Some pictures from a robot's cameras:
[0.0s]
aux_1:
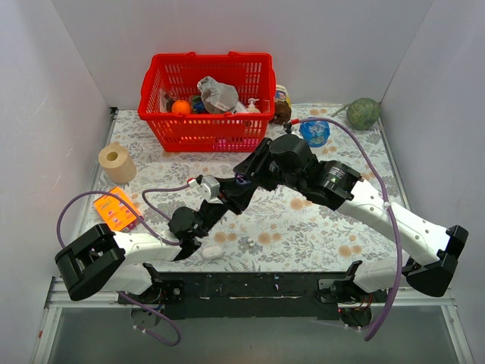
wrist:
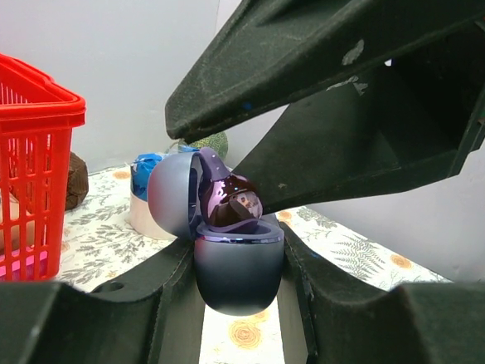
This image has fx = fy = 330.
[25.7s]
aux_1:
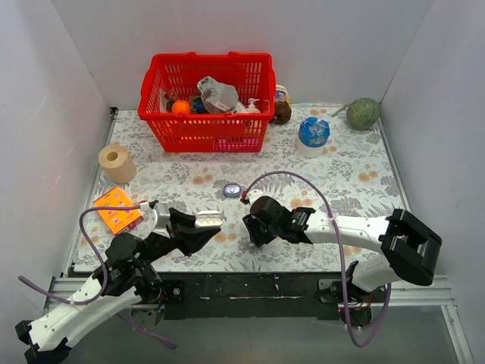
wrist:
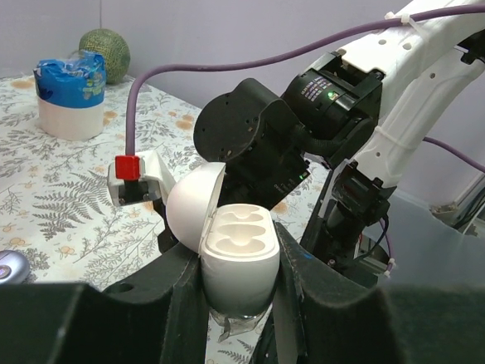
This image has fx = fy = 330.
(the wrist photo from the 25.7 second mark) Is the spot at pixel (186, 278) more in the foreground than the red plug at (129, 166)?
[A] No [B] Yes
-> B
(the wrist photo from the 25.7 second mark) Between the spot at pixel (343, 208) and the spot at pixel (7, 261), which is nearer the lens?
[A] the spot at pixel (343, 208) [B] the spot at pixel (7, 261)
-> B
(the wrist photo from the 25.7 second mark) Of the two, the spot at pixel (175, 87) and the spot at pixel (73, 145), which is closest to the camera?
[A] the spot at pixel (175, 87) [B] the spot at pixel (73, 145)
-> B
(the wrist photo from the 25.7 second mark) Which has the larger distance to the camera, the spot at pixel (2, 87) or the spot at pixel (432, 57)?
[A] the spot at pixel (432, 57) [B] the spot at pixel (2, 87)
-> B
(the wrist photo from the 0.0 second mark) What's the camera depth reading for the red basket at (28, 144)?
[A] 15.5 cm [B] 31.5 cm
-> B
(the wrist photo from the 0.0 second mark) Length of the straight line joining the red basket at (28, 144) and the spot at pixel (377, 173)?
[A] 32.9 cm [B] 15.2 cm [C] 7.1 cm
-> A
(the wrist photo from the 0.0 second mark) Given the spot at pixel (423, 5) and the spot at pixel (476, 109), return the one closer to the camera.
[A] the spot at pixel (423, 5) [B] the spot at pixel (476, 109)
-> A
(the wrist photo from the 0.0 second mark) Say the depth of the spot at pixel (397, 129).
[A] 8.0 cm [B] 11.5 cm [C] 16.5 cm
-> B
